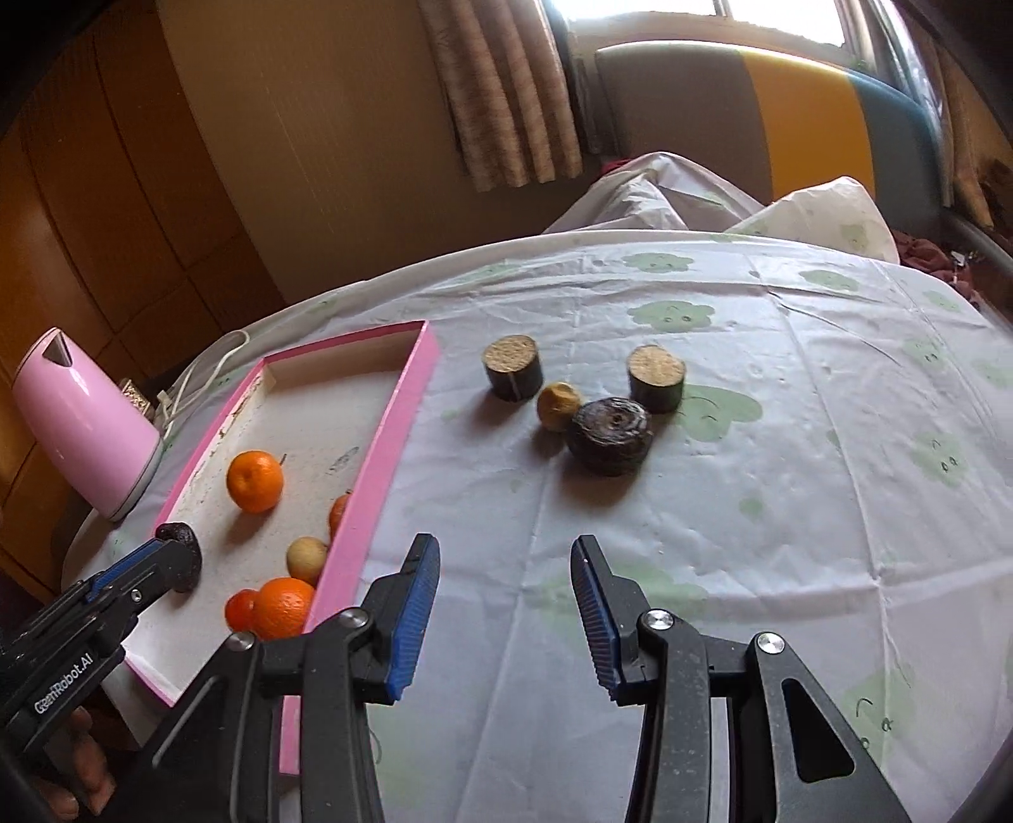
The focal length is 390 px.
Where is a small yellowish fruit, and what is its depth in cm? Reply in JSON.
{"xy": [558, 405], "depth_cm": 20.2}
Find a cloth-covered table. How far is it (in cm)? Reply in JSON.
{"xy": [791, 506], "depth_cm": 14.6}
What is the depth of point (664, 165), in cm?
53.4
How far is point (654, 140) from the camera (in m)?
0.65
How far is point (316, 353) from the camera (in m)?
0.31
